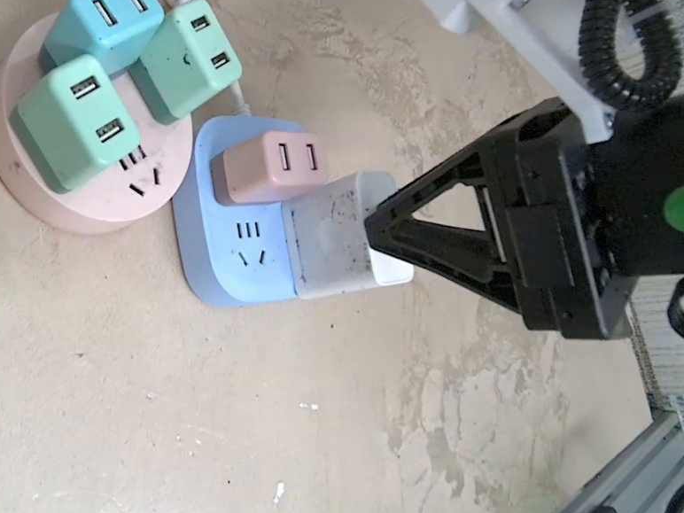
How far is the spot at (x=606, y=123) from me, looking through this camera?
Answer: 23 cm
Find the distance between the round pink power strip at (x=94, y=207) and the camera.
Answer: 25 cm
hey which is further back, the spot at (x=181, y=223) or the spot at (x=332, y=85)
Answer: the spot at (x=332, y=85)
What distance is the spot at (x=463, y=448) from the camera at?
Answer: 48 cm
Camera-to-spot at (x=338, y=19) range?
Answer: 46 cm
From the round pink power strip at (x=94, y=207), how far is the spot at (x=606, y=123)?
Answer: 20 cm
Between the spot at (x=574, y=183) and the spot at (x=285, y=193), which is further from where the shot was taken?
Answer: the spot at (x=285, y=193)
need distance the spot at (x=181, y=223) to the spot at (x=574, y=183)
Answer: 19 cm
